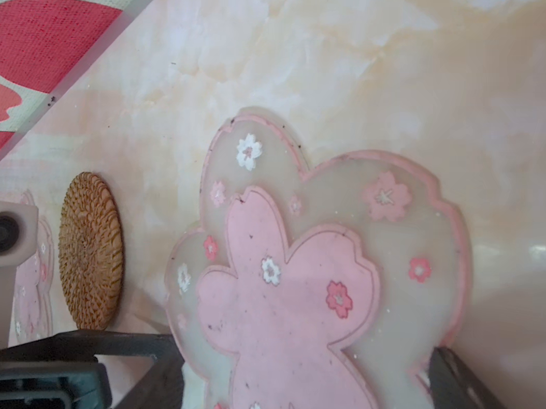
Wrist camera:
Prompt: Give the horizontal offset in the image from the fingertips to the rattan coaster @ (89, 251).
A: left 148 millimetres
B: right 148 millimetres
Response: A

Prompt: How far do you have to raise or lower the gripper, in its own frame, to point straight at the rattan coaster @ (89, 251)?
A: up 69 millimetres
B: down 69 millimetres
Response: B

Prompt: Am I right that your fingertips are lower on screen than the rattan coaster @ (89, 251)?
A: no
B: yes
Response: B

